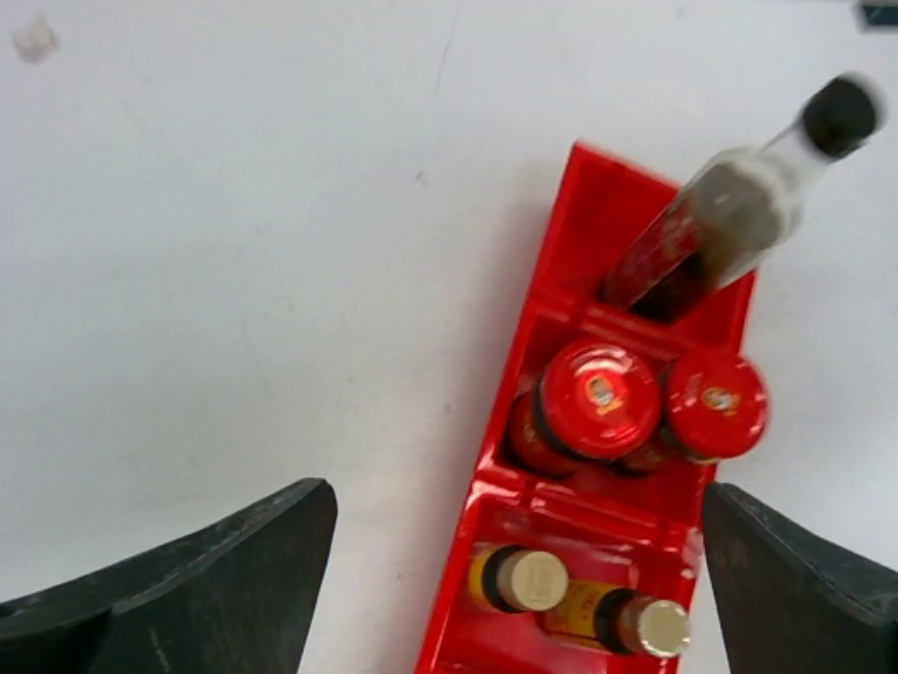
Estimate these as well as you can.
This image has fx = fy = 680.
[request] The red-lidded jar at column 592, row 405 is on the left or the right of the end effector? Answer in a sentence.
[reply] It's right for the red-lidded jar at column 592, row 405.
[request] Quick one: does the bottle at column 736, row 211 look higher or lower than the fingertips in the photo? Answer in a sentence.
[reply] The bottle at column 736, row 211 is higher in the photo.
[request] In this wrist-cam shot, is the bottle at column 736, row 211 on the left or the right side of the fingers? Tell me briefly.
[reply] My answer: right.
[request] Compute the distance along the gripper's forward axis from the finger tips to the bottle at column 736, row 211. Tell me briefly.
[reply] 0.236 metres or so.
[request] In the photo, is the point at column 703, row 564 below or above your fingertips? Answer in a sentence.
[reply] In the photo, the point at column 703, row 564 is below the fingertips.
